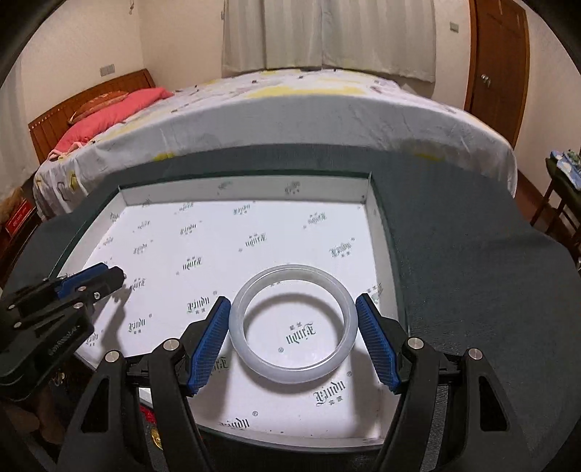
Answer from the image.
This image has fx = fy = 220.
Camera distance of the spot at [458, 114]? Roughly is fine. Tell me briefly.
Roughly 34 cm.

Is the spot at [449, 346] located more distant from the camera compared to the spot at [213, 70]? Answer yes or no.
no

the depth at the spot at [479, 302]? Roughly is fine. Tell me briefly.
13 cm or so.

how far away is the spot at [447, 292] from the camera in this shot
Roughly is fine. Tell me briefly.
Maybe 14 cm.

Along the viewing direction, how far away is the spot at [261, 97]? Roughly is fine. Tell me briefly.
It's 36 cm away.

